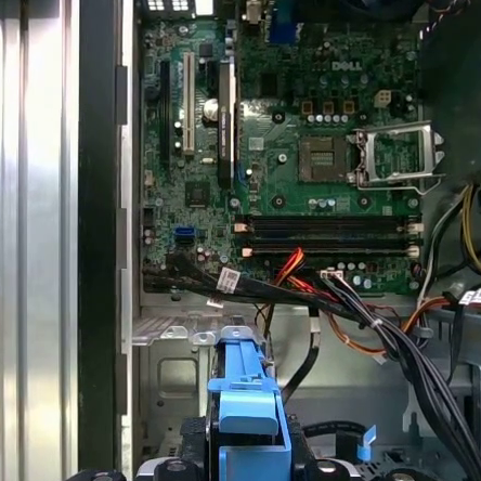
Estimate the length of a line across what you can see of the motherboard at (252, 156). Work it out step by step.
True size ≈ 24.2 cm
Edges: (142, 154), (421, 161)
Size in pixels = √((421 − 142)² + (161 − 154)²) = 279 px
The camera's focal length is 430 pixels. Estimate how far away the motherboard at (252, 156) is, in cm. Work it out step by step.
Depth = focal length × true size / size in pixels = 430 × 24.2 / 279 = 37.3 cm
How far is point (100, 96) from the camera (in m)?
0.220
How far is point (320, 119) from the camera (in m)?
0.375
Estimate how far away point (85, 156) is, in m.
0.220
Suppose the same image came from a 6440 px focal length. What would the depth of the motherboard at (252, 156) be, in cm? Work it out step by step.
Depth = focal length × true size / size in pixels = 6440 × 24.2 / 279 = 558.6 cm
